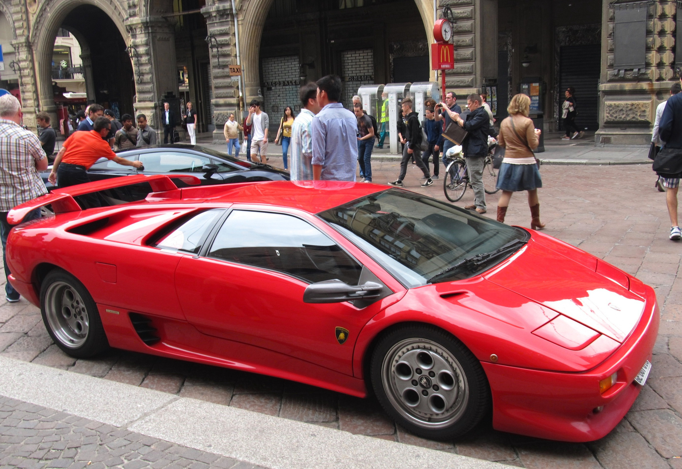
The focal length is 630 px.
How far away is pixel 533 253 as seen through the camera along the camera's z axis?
3.79 meters

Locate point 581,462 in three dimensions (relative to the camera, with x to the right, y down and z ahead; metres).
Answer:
(1.10, 1.05, 2.87)

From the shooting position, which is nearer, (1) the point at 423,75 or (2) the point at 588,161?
(2) the point at 588,161

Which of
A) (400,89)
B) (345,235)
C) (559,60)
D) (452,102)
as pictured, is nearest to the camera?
(345,235)

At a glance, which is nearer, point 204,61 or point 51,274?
point 51,274

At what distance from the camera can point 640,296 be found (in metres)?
3.58

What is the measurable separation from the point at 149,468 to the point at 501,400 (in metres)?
1.64

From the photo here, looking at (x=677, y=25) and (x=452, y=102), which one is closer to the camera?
(x=452, y=102)

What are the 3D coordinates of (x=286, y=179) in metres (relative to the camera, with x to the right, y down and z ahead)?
(-0.81, -0.82, 9.32)

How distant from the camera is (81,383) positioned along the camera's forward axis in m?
3.81

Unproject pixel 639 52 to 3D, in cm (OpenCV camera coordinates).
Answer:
(698, -427, 1466)

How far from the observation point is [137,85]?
78.6ft

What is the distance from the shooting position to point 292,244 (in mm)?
3537

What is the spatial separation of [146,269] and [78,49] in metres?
62.1

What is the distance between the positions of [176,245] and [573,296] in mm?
2338

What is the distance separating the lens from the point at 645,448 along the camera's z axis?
116 inches

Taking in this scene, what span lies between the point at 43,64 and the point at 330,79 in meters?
26.3

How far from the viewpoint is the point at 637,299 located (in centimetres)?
350

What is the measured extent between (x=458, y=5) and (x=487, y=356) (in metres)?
15.5

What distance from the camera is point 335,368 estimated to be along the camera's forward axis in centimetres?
334

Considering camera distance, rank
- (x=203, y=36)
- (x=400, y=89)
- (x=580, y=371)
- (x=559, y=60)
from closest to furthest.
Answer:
(x=580, y=371) < (x=400, y=89) < (x=559, y=60) < (x=203, y=36)

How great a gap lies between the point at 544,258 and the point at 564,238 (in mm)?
3523

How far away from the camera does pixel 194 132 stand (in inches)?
886
